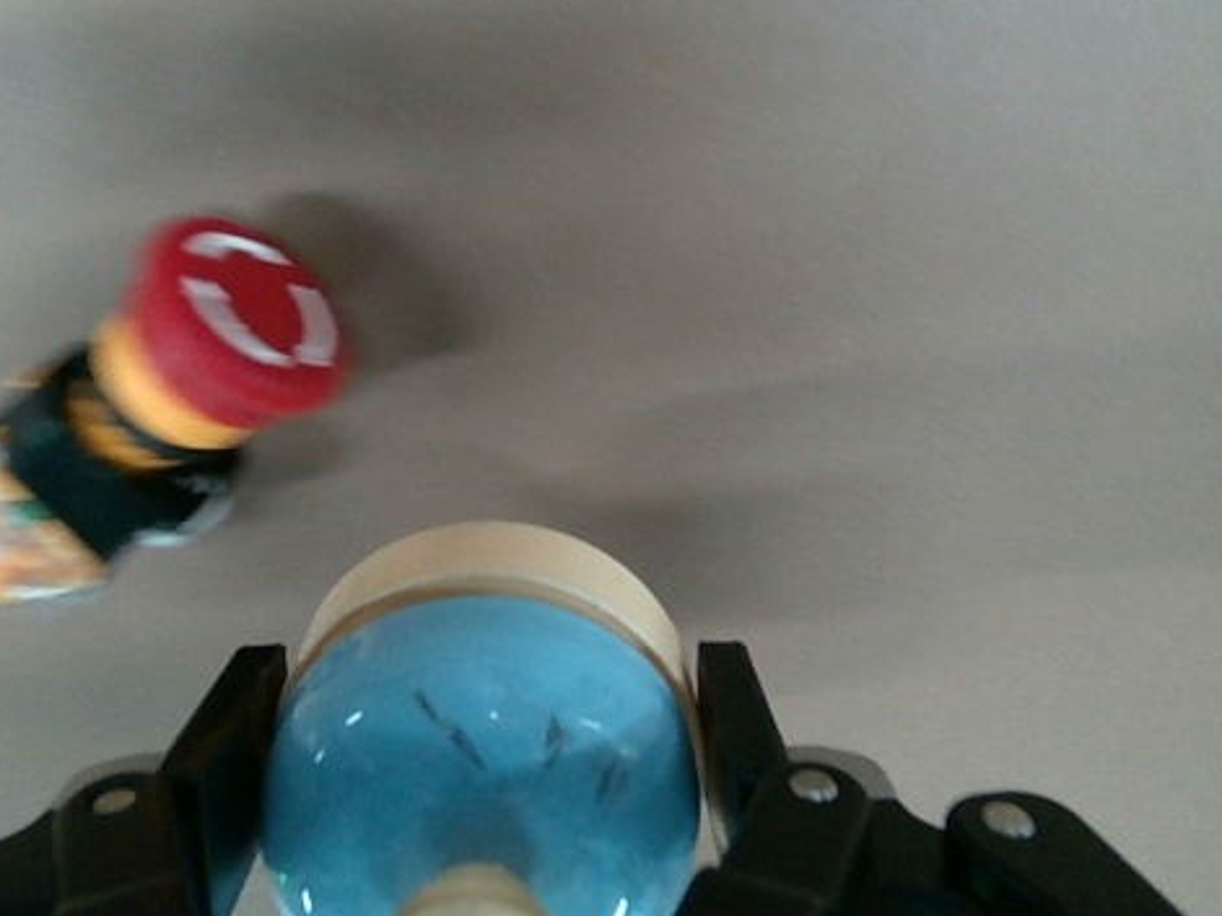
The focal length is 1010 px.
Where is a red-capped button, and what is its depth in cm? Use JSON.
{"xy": [151, 403], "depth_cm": 16.2}
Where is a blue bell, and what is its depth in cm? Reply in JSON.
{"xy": [478, 753], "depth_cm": 11.4}
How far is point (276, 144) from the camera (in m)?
0.18
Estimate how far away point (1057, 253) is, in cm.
16.8
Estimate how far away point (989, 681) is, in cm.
19.7
